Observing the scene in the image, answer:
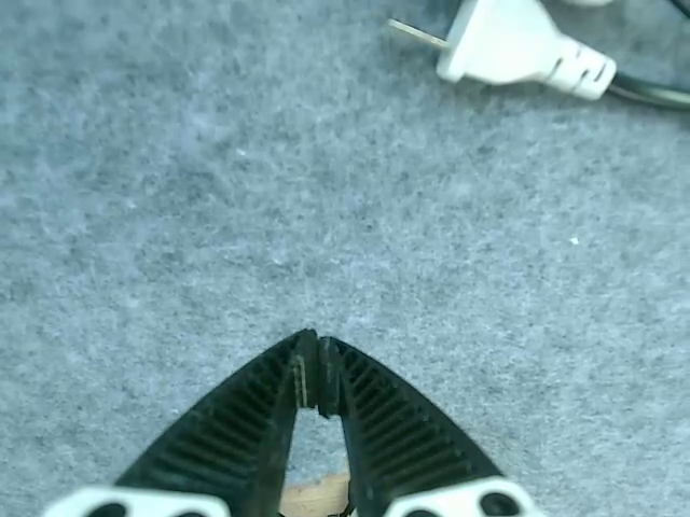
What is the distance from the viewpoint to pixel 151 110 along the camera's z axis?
0.12m

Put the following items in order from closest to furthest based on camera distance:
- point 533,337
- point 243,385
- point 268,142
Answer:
point 243,385 < point 268,142 < point 533,337

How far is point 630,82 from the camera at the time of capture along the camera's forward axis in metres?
0.12

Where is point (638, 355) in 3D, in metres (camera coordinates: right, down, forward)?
(0.090, 0.031, 0.155)

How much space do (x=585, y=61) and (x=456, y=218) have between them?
4.8 cm

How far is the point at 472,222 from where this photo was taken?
0.14m

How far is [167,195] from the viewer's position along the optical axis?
132mm

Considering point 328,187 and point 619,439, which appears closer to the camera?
point 328,187

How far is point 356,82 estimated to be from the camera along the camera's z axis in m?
0.12

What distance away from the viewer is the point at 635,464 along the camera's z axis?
0.18 metres

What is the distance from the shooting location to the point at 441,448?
88 millimetres

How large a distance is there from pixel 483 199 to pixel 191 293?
0.09 m

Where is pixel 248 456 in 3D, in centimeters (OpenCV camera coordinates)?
(-1.9, 3.4, 8.5)

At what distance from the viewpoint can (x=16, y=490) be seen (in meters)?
0.19

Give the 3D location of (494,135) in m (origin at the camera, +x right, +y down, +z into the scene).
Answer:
(0.035, -0.032, 0.124)

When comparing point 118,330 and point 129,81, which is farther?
point 118,330

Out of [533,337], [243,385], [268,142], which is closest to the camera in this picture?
[243,385]

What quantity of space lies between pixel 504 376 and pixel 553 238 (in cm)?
5.0

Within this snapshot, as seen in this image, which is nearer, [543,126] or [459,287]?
[543,126]

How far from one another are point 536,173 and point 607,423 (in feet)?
0.32

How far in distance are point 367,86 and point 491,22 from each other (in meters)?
0.03

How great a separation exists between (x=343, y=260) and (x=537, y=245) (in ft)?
0.18

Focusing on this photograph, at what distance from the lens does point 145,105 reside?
0.12 m
